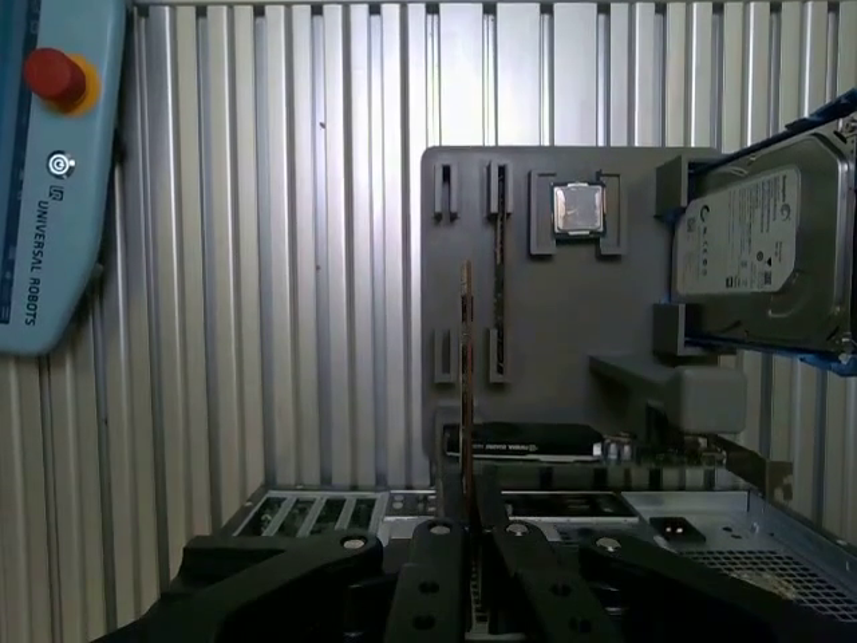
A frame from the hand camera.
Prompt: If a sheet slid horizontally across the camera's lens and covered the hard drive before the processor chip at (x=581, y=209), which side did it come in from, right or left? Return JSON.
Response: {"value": "right"}

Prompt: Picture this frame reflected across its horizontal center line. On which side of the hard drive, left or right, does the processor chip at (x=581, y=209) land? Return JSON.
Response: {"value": "left"}

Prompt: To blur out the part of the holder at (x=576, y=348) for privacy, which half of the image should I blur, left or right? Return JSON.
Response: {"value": "right"}

